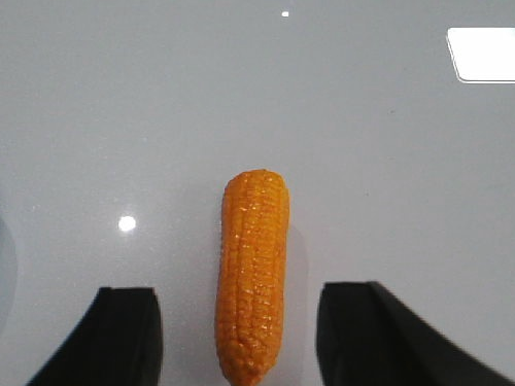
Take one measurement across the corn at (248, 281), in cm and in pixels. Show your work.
True size ~ 3.6 cm
Edges: (219, 280), (283, 283)
Size in pixels = sqrt((283 - 219)**2 + (283 - 280)**2) = 64 px
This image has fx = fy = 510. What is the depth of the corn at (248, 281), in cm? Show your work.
Depth = focal length * true size / size in pixels = 510 * 3.6 / 64 = 28.7 cm
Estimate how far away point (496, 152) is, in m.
0.38
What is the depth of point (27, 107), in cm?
42.8
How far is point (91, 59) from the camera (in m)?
0.46
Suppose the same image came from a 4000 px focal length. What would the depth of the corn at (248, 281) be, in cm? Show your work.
Depth = focal length * true size / size in pixels = 4000 * 3.6 / 64 = 225.0 cm
